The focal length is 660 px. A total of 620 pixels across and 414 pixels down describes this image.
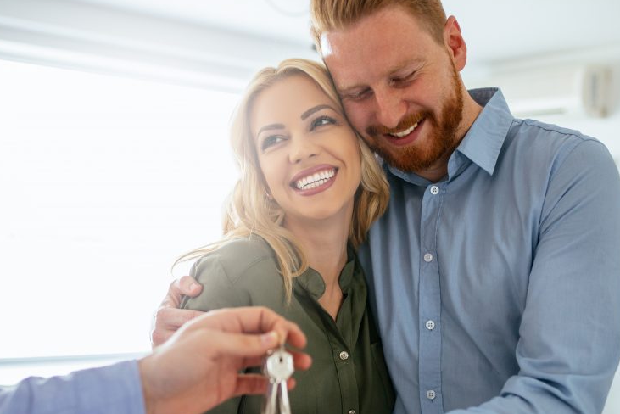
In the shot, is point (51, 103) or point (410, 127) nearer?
point (410, 127)

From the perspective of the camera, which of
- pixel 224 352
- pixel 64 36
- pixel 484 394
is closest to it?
pixel 224 352

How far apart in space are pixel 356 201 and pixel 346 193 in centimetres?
12

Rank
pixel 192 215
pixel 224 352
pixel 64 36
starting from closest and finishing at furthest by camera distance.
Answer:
pixel 224 352, pixel 64 36, pixel 192 215

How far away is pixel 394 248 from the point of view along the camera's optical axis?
1612 mm

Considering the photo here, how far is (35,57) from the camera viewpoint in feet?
13.7

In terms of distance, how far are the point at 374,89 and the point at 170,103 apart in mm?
3510

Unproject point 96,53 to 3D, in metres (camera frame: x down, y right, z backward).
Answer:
(-0.99, -1.37, -4.25)

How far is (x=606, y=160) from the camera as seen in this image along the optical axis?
1.37m

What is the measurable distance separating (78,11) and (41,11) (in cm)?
21

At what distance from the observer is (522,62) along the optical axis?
541 centimetres

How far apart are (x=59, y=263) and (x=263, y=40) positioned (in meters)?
2.14

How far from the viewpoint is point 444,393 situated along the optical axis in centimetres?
144

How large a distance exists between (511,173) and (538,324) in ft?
1.20

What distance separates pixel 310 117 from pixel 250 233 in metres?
0.33

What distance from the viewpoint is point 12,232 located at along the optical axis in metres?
4.09

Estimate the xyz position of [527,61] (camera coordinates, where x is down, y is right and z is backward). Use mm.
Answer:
(-1153, 1722, -5372)

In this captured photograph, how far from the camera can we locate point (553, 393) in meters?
1.17

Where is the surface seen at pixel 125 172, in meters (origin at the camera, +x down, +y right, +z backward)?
(-0.24, -1.28, -4.56)

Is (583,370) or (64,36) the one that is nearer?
(583,370)

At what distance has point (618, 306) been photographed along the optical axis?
4.09 feet

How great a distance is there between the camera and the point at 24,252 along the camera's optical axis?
414 cm
